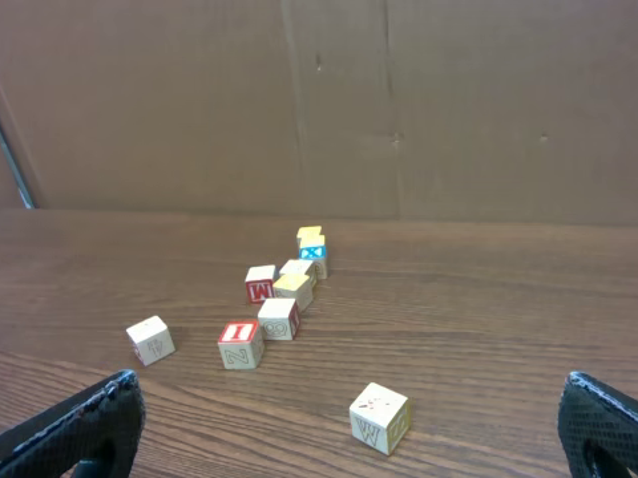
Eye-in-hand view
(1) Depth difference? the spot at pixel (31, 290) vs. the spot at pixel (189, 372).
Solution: Something like 0.203 m.
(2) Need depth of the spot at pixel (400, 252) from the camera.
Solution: It's about 0.548 m away.
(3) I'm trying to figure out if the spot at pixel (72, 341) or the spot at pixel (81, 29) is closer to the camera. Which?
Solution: The spot at pixel (72, 341) sits closer.
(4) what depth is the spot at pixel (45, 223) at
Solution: Roughly 0.855 m from the viewpoint.
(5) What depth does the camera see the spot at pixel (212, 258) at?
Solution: 0.613 m, roughly.
